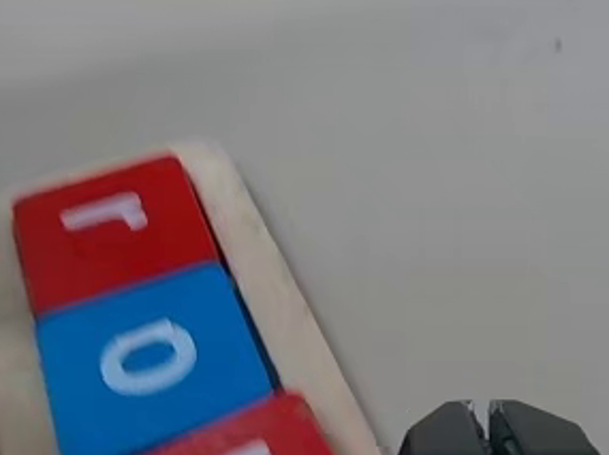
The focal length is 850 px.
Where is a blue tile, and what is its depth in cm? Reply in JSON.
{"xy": [157, 359], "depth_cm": 13.2}
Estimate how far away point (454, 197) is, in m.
0.166
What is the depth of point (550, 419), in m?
0.092
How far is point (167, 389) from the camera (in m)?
0.128
